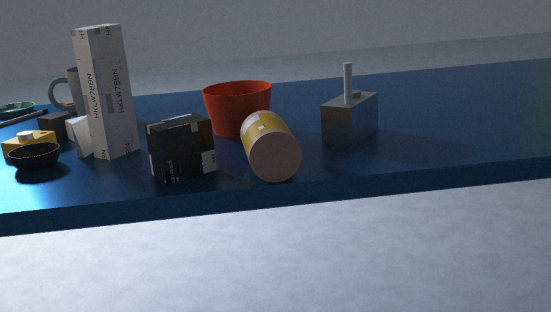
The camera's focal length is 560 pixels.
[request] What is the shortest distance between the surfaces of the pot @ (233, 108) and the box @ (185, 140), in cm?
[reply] 9.5
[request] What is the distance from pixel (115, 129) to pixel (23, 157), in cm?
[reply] 14.6
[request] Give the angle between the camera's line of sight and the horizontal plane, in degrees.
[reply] 19
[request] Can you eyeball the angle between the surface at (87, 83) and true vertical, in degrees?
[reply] 0
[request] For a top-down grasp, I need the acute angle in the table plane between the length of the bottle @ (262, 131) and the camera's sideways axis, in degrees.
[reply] 81
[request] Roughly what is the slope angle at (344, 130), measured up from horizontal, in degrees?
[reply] 90
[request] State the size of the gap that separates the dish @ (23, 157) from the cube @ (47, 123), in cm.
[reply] 8.3
